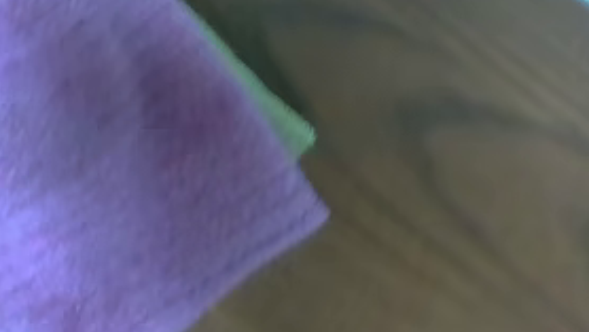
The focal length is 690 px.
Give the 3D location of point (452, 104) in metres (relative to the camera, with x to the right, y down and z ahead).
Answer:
(0.069, -0.028, 0.325)

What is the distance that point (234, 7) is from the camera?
0.946 feet

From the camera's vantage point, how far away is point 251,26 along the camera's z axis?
29.1cm

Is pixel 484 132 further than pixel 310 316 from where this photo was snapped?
Yes

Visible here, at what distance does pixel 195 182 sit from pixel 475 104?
6.52 inches

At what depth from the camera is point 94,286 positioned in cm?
19.5

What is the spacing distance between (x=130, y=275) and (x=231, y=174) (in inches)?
1.79

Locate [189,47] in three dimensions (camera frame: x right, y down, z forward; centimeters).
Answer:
(-3.5, -3.9, 22.3)

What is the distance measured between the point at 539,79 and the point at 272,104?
13.5 centimetres

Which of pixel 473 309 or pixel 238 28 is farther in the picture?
pixel 473 309

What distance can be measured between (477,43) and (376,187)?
0.281 feet

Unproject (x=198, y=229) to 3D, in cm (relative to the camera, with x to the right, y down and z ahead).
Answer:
(-3.0, 2.0, 21.2)

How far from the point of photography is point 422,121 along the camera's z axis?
319mm

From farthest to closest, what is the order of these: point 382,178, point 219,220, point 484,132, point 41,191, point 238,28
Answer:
point 484,132
point 382,178
point 238,28
point 219,220
point 41,191

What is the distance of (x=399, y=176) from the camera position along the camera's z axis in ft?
1.024

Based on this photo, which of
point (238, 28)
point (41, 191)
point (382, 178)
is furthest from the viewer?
point (382, 178)

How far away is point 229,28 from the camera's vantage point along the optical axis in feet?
0.941

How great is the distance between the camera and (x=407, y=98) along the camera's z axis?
0.317 m

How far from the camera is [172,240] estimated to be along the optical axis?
207mm

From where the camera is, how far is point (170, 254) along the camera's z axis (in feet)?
0.679

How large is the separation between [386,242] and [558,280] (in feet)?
0.285

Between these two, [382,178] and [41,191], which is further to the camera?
[382,178]

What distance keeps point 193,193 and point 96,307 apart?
4.5 centimetres
